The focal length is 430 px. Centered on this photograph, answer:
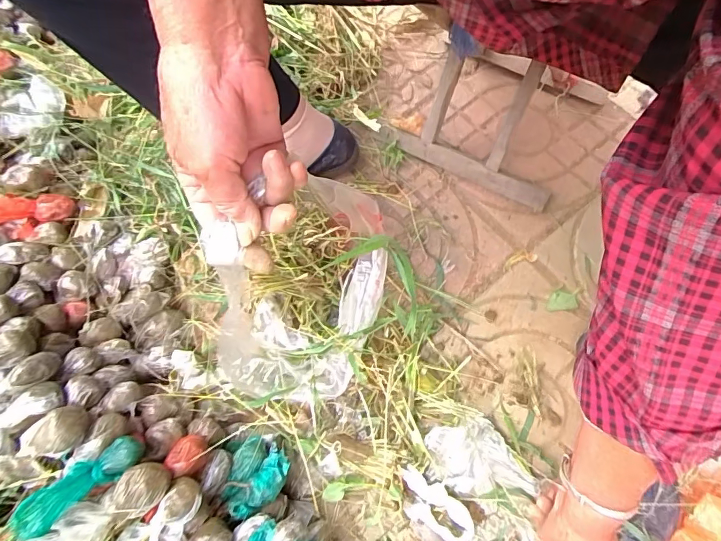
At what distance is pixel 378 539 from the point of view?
0.508 m

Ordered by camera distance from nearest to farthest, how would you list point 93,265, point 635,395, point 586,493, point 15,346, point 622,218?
1. point 622,218
2. point 635,395
3. point 586,493
4. point 15,346
5. point 93,265

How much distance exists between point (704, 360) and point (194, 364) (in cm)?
53.0

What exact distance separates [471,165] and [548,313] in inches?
9.52

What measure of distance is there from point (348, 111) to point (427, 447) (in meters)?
0.507

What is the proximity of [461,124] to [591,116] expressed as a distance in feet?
0.694

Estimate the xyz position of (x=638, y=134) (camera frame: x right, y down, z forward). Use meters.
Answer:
(0.140, -0.068, 0.203)

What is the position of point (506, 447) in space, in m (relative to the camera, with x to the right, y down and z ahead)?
(0.170, 0.203, 0.487)

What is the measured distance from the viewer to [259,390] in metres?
0.503

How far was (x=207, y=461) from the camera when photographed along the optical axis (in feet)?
1.649

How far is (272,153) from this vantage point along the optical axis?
0.919 ft

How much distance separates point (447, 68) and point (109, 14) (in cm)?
40.1

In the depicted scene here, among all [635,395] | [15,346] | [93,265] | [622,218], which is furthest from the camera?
[93,265]

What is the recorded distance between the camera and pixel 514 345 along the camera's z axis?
56.2cm

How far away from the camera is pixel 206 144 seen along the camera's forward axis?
0.839 feet

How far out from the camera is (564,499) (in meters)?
0.365

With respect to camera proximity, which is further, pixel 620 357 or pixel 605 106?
pixel 605 106

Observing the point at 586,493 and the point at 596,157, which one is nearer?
the point at 586,493

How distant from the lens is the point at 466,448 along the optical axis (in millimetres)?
520

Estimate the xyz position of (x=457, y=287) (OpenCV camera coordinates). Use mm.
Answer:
(140, 23, 601)

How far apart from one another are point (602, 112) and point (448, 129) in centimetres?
25.3

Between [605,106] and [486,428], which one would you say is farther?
[605,106]

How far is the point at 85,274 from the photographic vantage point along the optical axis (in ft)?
1.933
